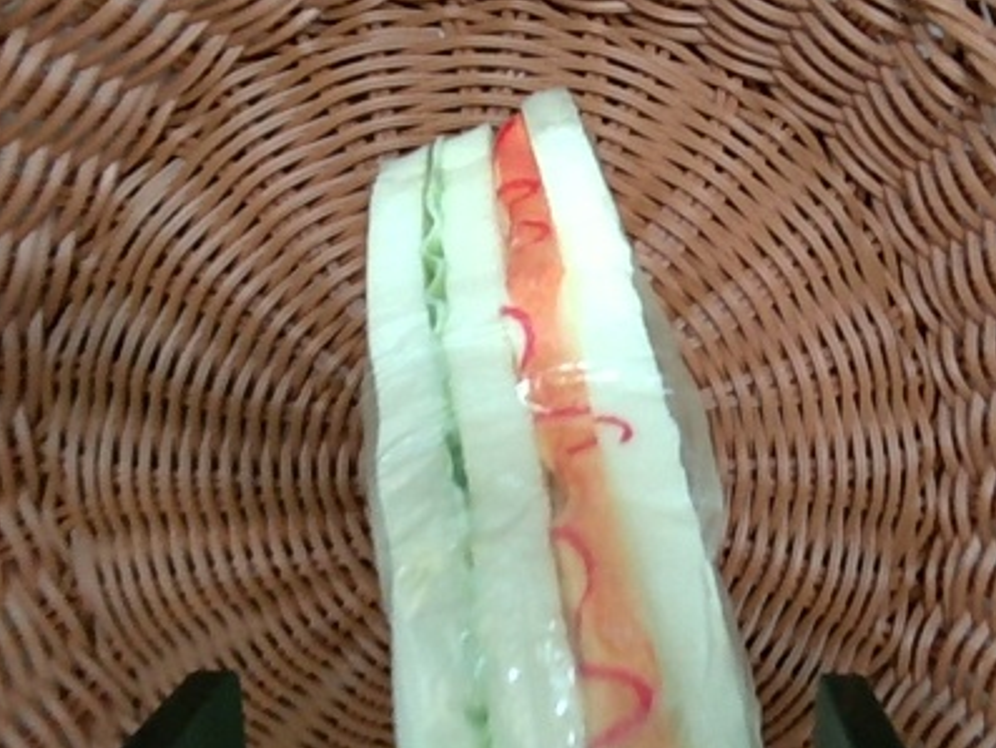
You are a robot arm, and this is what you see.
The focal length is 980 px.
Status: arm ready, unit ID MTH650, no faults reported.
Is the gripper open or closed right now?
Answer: It's open.
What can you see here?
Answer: A wrapped sandwich in a brown wicker basket, with two dark gripper tips at the bottom corners.
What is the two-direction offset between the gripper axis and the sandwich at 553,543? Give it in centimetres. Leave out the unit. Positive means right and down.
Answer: +0.4, -3.1
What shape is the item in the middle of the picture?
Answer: A long, tapering wedge.
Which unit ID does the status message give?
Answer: MTH650
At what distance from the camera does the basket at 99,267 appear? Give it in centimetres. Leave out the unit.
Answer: 23.2
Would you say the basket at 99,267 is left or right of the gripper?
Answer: left
